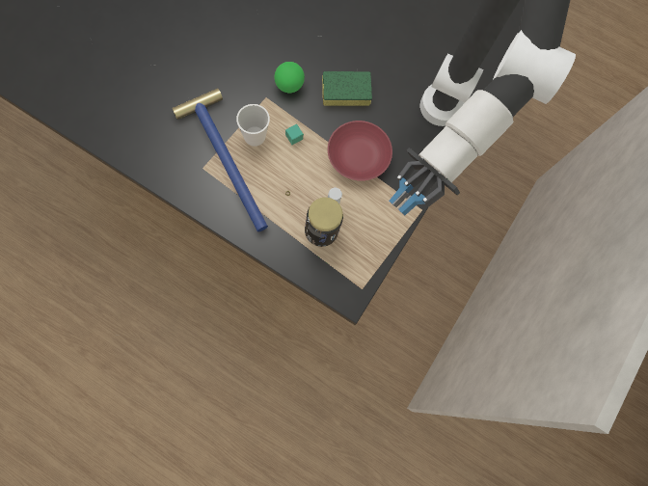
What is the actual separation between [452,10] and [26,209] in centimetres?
152.1

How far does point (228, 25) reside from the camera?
1.313 metres

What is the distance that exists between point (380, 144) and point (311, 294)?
36.4 centimetres

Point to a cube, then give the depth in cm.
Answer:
(294, 134), 121.9 cm

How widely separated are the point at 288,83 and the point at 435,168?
1.791ft

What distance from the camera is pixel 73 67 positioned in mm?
1256

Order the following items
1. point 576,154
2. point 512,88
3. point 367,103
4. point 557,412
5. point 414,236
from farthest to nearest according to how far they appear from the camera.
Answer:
point 414,236 > point 576,154 > point 367,103 > point 557,412 > point 512,88

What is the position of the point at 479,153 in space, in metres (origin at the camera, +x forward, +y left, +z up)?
(0.795, -0.215, 0.123)

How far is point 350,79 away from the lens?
1.265 metres

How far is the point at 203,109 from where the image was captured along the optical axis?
122.6 cm

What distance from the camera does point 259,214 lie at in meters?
1.174

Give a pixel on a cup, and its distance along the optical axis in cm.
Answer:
(254, 122), 123.1 cm

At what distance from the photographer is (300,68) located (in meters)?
1.233

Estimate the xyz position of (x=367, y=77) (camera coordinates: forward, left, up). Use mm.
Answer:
(1269, -97, 369)

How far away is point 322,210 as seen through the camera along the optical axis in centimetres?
108.0

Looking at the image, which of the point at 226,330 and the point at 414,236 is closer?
the point at 226,330

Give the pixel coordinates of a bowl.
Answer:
(360,150)

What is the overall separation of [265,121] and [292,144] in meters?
0.080

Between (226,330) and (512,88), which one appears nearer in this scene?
(512,88)

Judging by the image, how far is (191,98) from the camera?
4.123 ft

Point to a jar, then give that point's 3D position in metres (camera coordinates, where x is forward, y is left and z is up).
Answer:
[323, 222], at (1.075, 0.001, 0.039)
